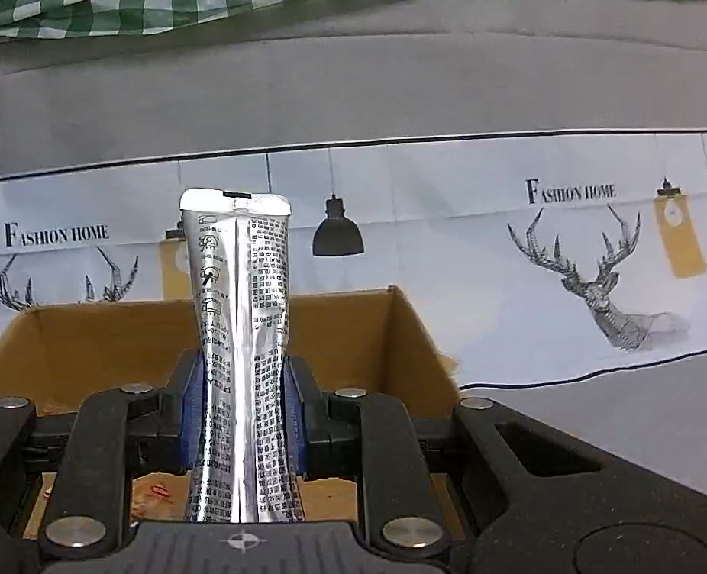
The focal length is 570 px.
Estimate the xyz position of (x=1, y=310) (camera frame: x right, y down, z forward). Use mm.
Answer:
(-400, 35, 567)

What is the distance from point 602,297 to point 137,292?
530mm

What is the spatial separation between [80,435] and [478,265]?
1.918 feet

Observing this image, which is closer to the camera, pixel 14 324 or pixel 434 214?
pixel 14 324

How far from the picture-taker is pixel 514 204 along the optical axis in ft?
2.123

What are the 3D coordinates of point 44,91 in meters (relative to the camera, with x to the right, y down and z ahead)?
(-0.345, -0.221, 0.549)

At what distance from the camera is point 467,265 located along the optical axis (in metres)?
0.632

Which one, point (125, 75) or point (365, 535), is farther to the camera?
point (125, 75)

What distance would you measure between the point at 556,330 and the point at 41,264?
0.574 metres

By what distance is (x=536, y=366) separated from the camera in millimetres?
538

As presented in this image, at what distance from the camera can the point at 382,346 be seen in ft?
1.401

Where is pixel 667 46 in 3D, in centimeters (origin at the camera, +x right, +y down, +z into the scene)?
(46.7, -32.1, 67.6)

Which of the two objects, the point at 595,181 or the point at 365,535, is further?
the point at 595,181

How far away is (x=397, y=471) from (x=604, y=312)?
0.598 meters

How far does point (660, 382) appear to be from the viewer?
0.505 metres

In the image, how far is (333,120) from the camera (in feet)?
2.020

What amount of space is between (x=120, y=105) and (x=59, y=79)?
0.081 m

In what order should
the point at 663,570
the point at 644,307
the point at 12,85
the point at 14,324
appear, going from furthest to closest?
the point at 644,307
the point at 12,85
the point at 14,324
the point at 663,570

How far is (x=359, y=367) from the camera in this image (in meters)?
0.434

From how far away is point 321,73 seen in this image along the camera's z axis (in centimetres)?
60.4

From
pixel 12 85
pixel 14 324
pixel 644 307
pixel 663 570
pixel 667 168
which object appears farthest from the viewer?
pixel 667 168

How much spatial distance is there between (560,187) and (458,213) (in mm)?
138

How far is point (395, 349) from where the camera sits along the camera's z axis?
40.8 centimetres
